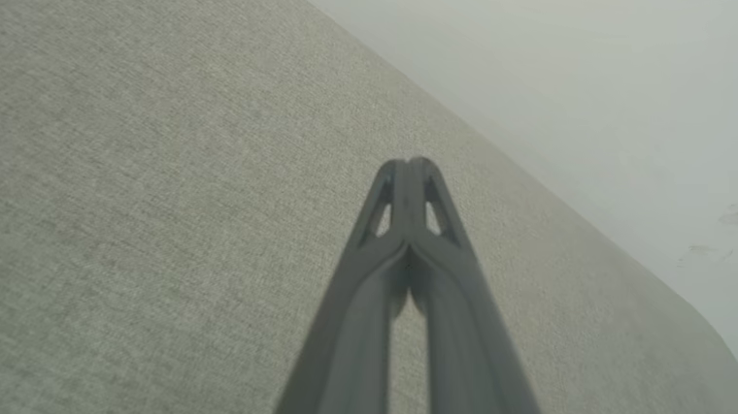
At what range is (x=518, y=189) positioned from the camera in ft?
1.342

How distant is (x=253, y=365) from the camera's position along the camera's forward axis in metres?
0.194

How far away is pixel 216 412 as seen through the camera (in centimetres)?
18.0

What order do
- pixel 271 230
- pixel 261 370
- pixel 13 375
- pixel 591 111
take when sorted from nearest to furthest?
pixel 13 375
pixel 261 370
pixel 271 230
pixel 591 111

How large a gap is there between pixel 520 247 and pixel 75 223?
27.6 centimetres

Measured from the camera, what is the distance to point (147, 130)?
218 millimetres

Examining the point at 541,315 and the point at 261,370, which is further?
the point at 541,315

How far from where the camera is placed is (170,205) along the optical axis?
20.7 centimetres

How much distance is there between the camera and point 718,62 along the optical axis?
0.589 m

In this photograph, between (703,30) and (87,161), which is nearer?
(87,161)

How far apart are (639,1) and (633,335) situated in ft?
1.415

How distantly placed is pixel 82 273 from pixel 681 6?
2.252 ft

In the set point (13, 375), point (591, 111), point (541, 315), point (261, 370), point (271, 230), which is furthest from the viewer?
point (591, 111)

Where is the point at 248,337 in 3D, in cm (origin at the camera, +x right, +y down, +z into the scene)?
(-4.5, 4.9, 19.8)

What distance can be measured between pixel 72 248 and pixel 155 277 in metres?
0.029

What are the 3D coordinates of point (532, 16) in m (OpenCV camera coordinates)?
(0.218, -0.252, 0.588)

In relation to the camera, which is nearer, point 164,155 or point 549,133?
point 164,155

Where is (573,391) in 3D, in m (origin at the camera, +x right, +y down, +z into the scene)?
(0.125, 0.112, 0.294)

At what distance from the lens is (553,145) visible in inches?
28.17

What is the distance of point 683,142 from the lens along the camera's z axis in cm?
67.8

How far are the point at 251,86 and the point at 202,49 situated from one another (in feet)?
0.106

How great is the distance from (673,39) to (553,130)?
20.7cm

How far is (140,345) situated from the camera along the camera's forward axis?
0.176 meters
